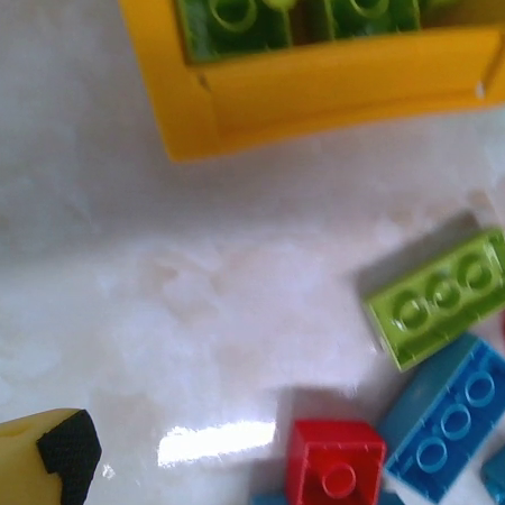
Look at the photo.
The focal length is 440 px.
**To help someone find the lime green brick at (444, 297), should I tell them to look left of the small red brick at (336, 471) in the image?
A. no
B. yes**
A

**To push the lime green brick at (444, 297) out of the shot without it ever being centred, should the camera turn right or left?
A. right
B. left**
B

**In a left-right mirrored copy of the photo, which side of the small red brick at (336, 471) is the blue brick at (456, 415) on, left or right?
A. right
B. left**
B

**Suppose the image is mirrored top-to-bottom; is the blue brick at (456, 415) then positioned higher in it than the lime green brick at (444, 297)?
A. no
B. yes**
B

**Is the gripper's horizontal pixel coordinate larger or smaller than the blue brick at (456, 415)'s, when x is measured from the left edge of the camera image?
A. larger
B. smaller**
B

